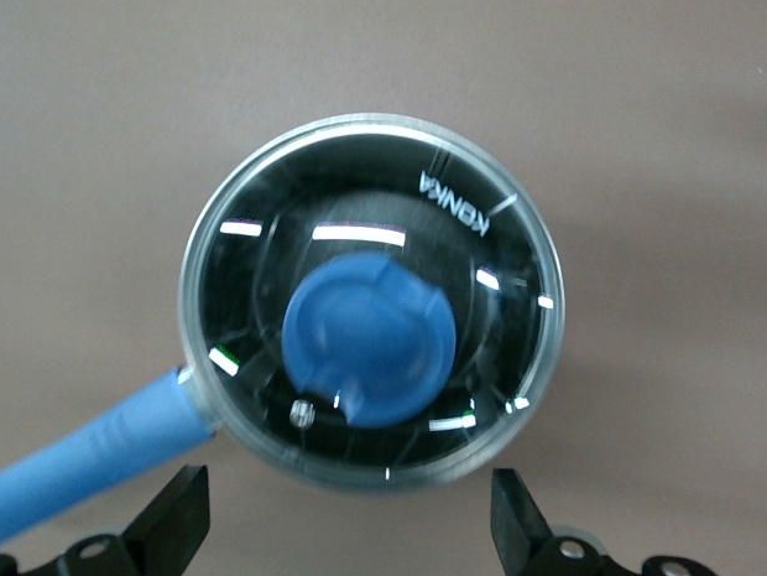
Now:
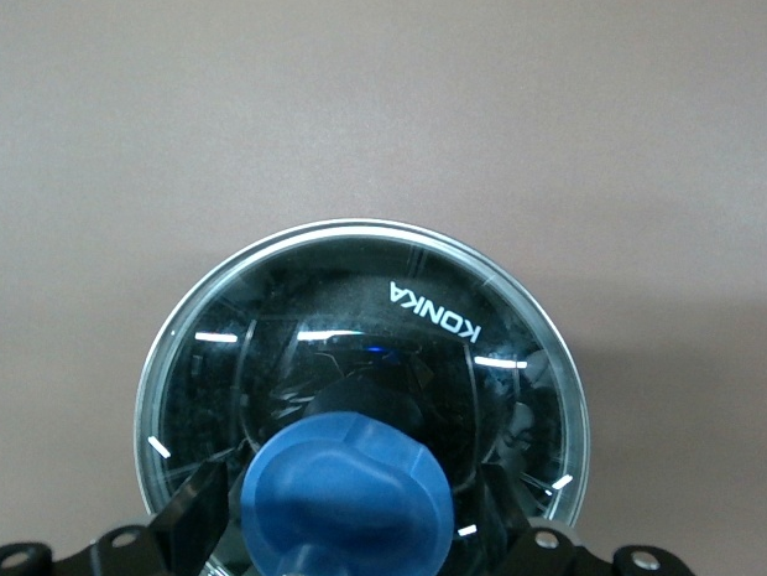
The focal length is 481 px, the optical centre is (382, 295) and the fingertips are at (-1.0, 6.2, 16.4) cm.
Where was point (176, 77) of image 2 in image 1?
out of view
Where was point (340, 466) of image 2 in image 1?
[367, 303]
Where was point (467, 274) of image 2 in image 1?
[481, 177]
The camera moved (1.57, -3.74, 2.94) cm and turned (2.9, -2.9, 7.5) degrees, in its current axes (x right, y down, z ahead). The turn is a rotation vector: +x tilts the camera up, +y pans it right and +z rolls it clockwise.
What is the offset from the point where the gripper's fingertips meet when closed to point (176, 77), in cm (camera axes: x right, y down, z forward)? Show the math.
In image 1: out of view, so can't triangulate
Depth by eye ≈ 25.4 cm
Right of the camera ≈ -11.0 cm
Down from the camera ≈ -11.6 cm
From the fingertips = (right, down, depth) − fingertips = (-11.0, -11.6, 25.4) − (-1.0, 6.2, 16.4) = (-10.0, -17.8, 9.0) cm
Would the fingertips close on that exact spot? no
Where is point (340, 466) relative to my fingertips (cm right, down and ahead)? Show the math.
In image 1: (367, 303)
Lens distortion: small
With the camera's turn undone = (367, 303) rotated by (-2.9, 2.9, -7.5) degrees = (394, 328)
Shift in y = 328 − 466 = -138 px
Pixels from centre = 328 − 295 = 33 px
Depth = (focal length × move down − pixels from centre × move ahead) ÷ shift = (481 × (-3.74) − 33 × 2.94) ÷ (-138) = (-1798.94 − 97.02) ÷ (-138) = -1895.96 ÷ (-138) = 13.7 cm
Right of the camera = (x − centre x) × depth ÷ focal length = (340 − 382) × 13.7 ÷ 481 = -1.2 cm
Down from the camera = (y − centre y) × depth ÷ focal length = (466 − 295) × 13.7 ÷ 481 = 4.9 cm
From the fingertips = (right, down, depth) − fingertips = (-1.2, 4.9, 13.7) − (-1.0, 6.2, 16.4) = (-0.2, -1.3, -2.7) cm
Would the fingertips close on that exact spot? maybe
